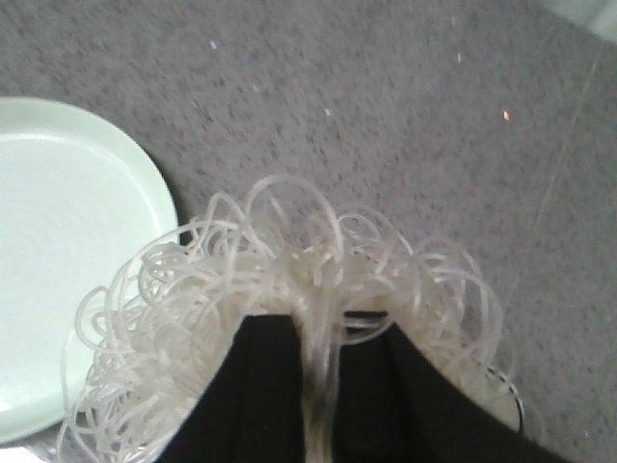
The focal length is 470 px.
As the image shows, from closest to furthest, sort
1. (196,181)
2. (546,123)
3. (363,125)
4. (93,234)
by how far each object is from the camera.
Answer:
(93,234) → (196,181) → (363,125) → (546,123)

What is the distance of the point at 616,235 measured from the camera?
0.320 metres

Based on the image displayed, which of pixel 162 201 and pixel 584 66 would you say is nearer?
pixel 162 201

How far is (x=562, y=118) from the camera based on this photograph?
358mm

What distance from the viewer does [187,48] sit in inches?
13.22

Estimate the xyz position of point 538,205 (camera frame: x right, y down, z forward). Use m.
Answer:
(0.157, -0.010, 0.322)

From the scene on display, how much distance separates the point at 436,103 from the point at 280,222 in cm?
15.1

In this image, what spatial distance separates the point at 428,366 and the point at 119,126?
0.268 meters

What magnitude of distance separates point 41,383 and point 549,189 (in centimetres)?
32.5

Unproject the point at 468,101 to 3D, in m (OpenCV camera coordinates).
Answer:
(0.120, -0.087, 0.352)

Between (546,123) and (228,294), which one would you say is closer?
(228,294)

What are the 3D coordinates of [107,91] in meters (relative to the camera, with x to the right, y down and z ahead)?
(-0.129, -0.084, 0.312)

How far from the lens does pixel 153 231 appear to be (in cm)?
26.9

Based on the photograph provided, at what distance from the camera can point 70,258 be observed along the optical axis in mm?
260

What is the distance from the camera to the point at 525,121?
13.85 inches

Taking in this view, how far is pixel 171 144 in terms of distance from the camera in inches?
11.87

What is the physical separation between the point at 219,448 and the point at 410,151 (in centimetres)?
28.2

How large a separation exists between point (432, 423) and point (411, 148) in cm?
27.3

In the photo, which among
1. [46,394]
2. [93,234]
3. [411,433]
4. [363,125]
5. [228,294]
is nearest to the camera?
[411,433]

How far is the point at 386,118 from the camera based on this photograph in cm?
33.6

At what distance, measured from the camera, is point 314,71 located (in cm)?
34.4

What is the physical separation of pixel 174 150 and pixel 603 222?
0.288 metres

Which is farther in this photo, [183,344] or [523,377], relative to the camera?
[523,377]
